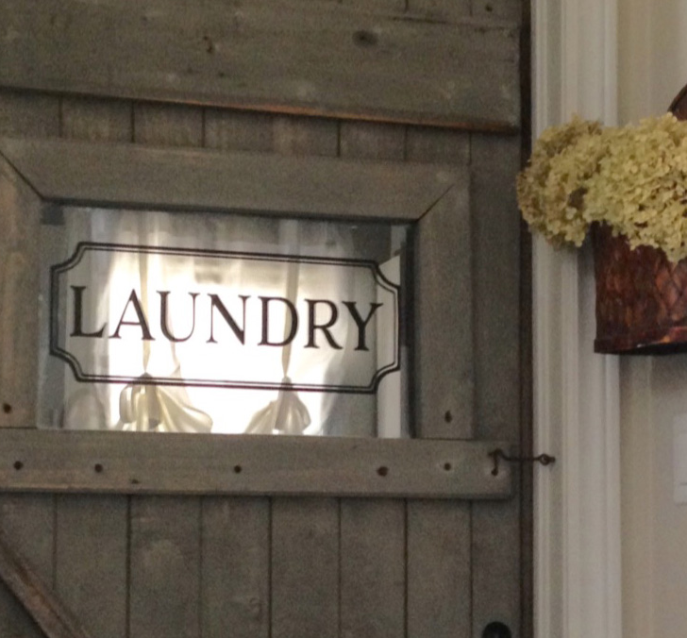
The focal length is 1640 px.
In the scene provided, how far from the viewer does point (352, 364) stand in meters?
2.24

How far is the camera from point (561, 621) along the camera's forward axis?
2.21m

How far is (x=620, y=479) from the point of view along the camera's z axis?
2243mm

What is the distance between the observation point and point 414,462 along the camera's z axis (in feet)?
7.23

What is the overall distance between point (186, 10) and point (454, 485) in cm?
73

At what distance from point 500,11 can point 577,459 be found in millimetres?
649

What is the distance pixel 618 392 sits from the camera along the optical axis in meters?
2.24

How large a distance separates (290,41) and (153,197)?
0.29 m

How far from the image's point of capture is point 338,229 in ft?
7.40

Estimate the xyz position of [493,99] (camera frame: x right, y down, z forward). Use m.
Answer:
(0.21, -0.31, 2.30)

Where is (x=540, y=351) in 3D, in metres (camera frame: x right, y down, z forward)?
(0.27, 0.05, 2.28)

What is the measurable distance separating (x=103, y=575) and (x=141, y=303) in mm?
356

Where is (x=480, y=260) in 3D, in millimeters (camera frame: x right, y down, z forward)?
(192, -81, 2296)

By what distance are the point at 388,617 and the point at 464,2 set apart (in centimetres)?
87

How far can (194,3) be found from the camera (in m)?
2.19

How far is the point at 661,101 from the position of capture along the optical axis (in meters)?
2.23

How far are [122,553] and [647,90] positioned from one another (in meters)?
0.95

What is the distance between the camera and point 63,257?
214 centimetres
